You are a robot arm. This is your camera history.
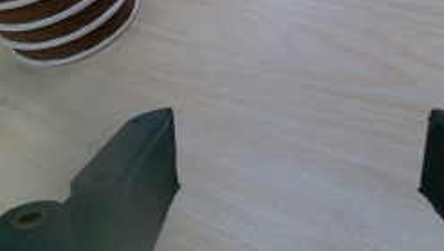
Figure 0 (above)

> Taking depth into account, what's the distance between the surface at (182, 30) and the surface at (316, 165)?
0.121 m
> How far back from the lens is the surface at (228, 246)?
0.156 m
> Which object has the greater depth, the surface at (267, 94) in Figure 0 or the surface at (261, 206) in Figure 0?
the surface at (267, 94) in Figure 0
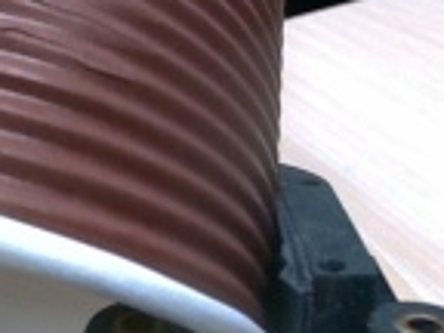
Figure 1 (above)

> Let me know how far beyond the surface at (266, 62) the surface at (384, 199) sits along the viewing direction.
0.267 m
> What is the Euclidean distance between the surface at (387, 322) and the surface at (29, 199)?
0.040 m
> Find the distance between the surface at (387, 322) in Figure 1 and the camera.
0.073 m
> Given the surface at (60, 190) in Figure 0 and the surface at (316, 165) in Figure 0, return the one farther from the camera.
the surface at (60, 190) in Figure 0
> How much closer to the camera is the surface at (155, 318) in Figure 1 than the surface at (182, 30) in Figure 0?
0.164 m
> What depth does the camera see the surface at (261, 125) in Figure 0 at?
0.184 m
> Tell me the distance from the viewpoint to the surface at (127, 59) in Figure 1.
0.073 m
